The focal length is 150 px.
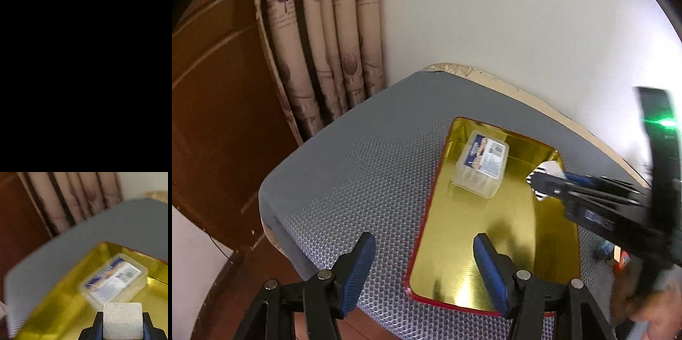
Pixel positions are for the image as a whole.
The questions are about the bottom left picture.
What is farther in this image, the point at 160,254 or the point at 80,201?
the point at 80,201

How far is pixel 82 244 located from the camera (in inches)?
15.70

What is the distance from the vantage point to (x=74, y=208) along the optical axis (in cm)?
69.0

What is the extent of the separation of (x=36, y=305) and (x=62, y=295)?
12.2 cm

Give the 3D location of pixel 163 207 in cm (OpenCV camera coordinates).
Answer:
(23.6, -16.1, 39.7)

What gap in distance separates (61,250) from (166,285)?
0.300 meters

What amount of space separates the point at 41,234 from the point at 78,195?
308 mm

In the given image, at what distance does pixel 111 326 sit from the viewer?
0.099 metres

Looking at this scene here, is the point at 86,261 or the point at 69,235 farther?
the point at 69,235

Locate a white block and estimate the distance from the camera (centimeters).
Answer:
[122, 322], 9.8 centimeters

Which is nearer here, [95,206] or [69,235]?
[69,235]

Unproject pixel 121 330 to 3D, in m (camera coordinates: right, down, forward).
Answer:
(0.026, 0.054, 0.095)

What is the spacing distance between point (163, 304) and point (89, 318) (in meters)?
0.116

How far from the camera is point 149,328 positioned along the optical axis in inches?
3.19

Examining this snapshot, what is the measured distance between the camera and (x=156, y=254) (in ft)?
0.910

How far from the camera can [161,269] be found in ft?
0.637

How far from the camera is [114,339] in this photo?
0.092 metres

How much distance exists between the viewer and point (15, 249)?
801 mm
